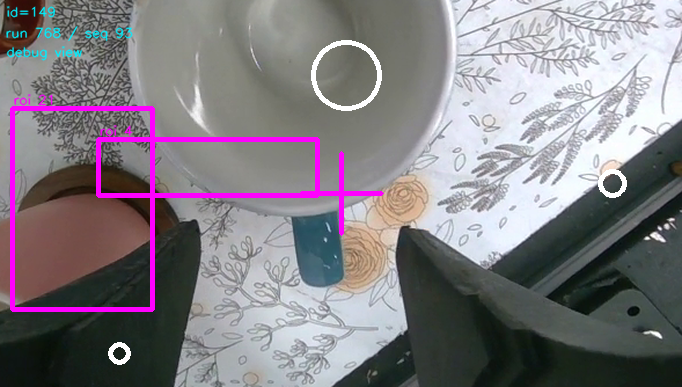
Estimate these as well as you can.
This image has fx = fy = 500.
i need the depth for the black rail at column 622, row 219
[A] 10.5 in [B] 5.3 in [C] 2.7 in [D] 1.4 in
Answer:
[A]
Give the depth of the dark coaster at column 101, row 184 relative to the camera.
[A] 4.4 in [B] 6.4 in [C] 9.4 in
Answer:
[C]
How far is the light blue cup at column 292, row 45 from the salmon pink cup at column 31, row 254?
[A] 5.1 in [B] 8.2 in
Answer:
[A]
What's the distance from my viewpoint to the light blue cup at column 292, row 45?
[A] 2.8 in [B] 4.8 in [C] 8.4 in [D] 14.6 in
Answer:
[C]
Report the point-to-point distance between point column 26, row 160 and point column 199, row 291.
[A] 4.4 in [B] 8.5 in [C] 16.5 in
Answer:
[A]
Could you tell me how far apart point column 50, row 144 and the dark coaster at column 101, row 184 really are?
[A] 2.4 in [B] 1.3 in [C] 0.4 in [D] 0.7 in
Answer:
[B]
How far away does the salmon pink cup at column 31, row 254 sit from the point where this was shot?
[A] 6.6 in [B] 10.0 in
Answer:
[A]
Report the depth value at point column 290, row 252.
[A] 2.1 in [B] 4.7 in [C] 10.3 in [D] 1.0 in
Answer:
[C]
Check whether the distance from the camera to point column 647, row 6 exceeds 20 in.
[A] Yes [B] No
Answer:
[B]
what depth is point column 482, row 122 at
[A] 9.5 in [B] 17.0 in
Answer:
[A]
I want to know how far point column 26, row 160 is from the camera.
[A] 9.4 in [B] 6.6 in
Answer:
[A]
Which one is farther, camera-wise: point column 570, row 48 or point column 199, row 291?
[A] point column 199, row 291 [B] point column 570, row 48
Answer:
[A]
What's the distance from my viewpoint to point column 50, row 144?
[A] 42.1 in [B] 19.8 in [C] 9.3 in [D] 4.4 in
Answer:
[C]
